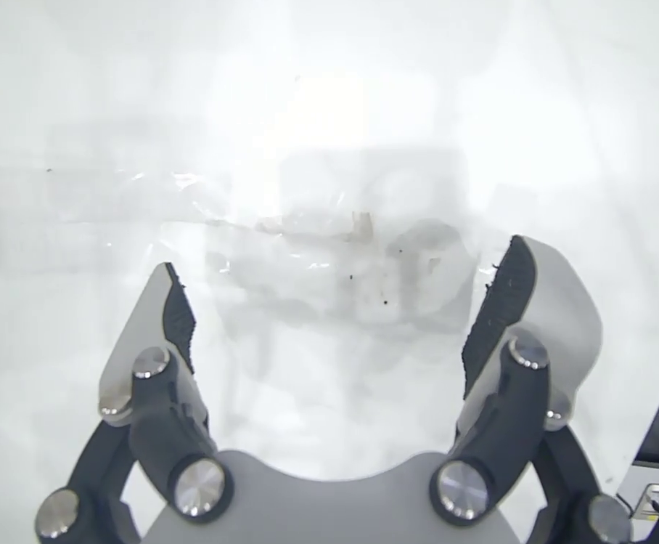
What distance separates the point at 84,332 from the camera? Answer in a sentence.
I'd estimate 16.6 cm.

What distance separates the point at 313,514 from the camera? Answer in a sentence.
I'd estimate 5.8 cm.

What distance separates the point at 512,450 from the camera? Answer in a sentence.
I'd estimate 6.4 cm.

